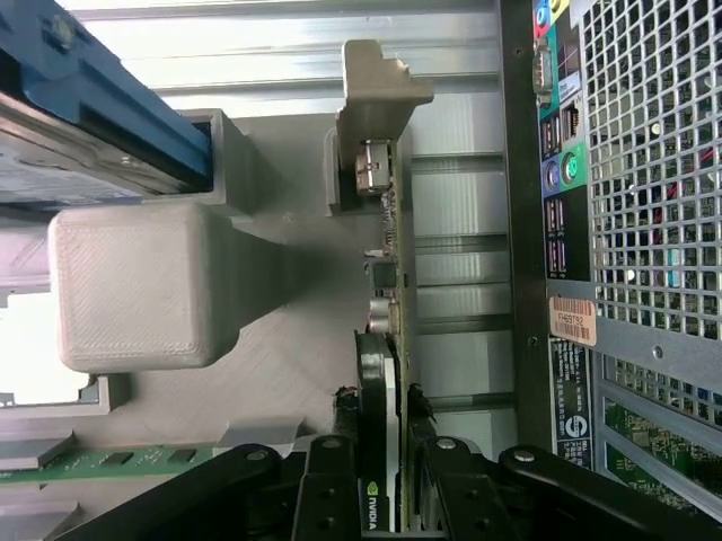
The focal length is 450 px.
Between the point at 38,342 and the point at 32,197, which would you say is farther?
the point at 38,342

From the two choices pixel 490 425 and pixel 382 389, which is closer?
pixel 382 389

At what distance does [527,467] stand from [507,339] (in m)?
0.132

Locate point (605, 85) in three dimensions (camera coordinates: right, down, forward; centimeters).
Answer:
(8.4, -6.6, 15.1)

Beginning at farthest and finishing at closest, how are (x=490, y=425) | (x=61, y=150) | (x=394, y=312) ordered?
(x=490, y=425) → (x=394, y=312) → (x=61, y=150)

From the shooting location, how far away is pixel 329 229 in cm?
21.5

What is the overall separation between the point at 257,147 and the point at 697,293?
18.2 cm

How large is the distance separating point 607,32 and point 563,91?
3.1 cm

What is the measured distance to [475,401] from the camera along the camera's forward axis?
0.733 feet

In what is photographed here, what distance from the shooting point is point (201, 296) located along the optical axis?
0.249 feet

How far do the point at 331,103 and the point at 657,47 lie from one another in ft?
0.452

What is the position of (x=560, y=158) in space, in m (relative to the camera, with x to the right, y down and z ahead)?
(0.083, -0.049, 0.184)

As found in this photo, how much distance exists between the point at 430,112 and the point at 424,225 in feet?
0.185

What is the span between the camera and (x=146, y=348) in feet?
0.245

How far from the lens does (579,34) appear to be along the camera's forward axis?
16.5 cm

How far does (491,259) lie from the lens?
221 mm

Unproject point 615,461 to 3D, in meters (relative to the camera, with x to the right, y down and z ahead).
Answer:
(0.118, 0.086, 0.203)

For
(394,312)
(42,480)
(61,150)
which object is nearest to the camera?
(61,150)

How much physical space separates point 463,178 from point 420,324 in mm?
76

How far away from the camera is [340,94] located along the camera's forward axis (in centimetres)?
21.9

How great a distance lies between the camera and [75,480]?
18.7cm

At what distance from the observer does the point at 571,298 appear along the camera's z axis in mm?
183

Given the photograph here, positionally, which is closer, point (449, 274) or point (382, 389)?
point (382, 389)
